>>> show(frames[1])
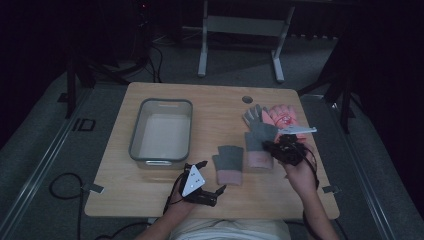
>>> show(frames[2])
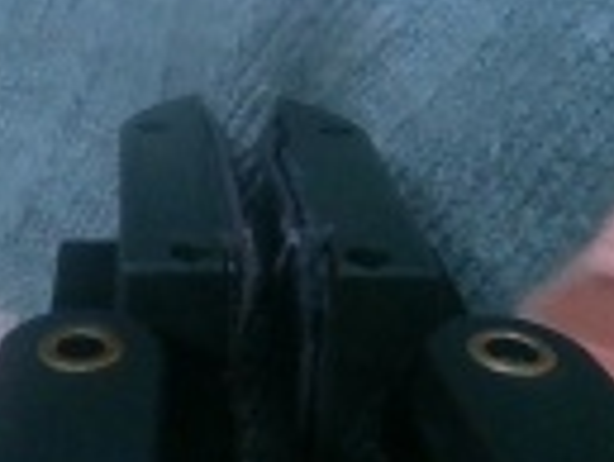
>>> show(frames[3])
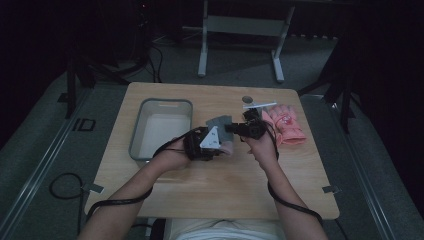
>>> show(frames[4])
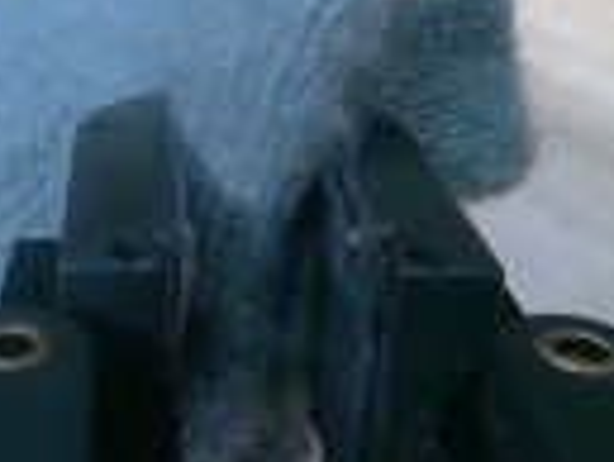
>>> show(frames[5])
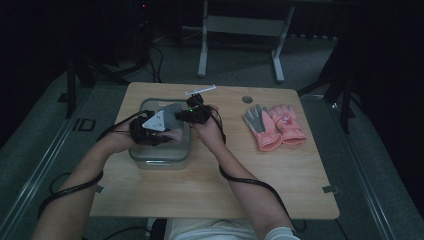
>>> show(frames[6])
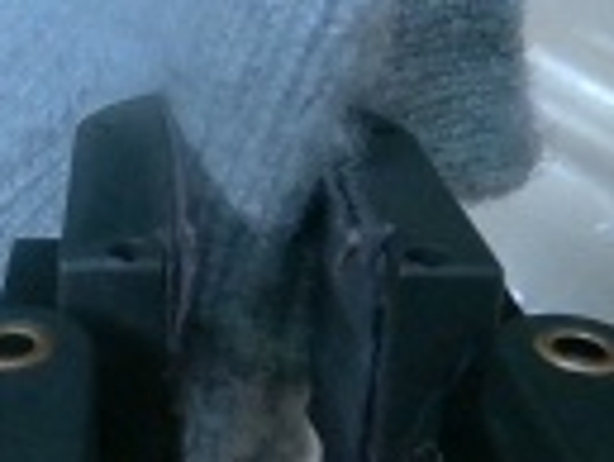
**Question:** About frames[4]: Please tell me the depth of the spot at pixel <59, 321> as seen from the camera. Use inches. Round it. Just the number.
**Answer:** 3

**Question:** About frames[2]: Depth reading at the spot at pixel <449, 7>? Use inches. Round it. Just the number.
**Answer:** 4

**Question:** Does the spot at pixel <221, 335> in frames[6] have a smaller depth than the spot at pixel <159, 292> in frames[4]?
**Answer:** No

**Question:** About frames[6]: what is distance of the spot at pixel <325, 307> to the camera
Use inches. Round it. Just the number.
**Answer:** 4

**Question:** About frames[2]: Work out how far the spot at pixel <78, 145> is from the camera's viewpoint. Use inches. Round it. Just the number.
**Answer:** 4

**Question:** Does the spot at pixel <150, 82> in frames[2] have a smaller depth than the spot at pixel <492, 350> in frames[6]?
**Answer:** No

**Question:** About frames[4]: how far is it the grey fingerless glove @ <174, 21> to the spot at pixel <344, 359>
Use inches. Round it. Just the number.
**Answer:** 2

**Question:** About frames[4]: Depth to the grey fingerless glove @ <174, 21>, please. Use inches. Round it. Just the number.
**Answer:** 4

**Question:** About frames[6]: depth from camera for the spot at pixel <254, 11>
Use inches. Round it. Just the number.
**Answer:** 4

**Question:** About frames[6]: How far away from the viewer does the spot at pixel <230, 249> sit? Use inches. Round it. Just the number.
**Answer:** 4

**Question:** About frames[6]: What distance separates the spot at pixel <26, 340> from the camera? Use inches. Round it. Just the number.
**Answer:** 3

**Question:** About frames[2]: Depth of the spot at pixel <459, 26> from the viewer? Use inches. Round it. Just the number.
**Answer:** 4

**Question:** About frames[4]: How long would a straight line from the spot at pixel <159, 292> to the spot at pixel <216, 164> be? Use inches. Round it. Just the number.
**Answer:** 1

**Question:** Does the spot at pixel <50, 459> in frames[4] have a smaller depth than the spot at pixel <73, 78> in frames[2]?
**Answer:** Yes

